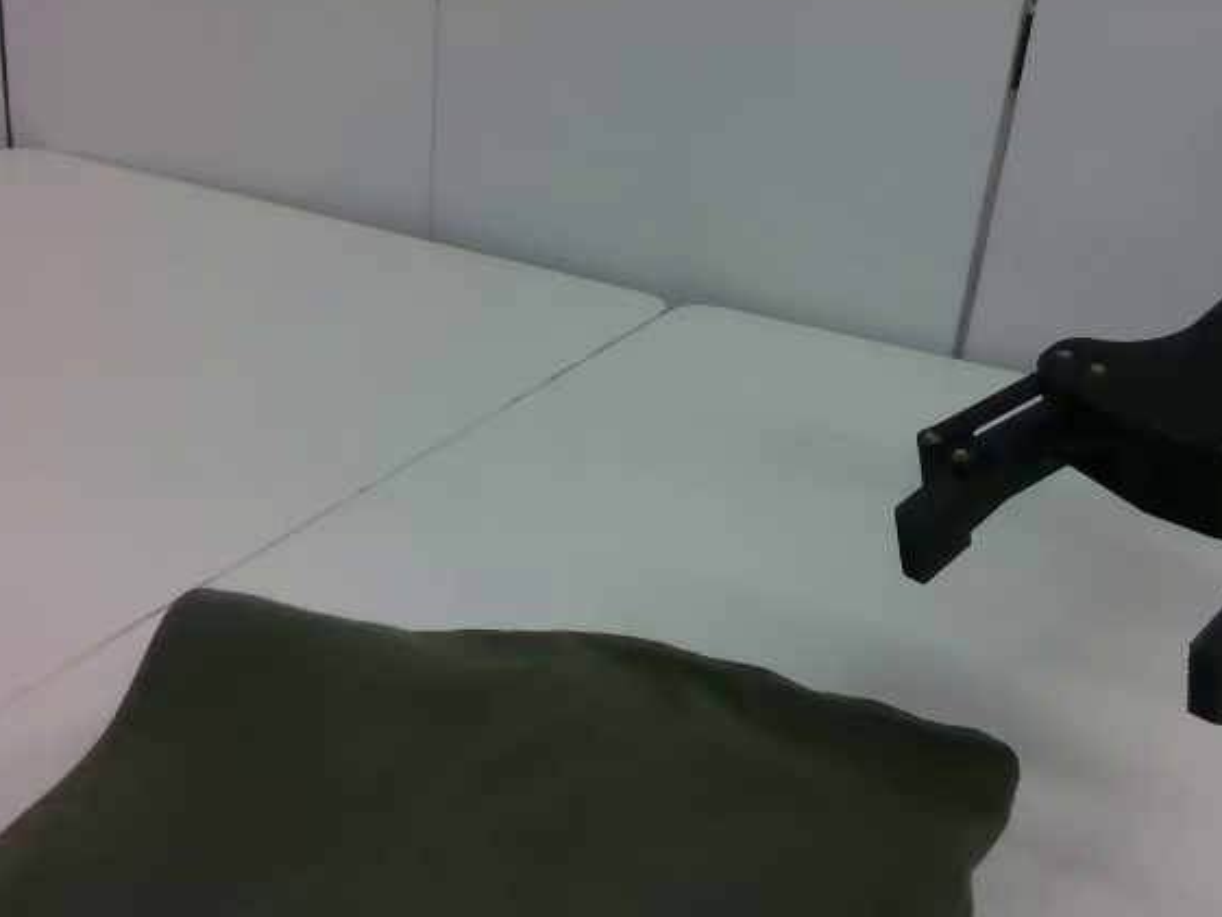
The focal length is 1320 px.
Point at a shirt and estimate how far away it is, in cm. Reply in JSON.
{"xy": [469, 787], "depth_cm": 38.5}
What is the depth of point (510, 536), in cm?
53.2
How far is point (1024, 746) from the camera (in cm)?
43.1
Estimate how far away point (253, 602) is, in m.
0.464
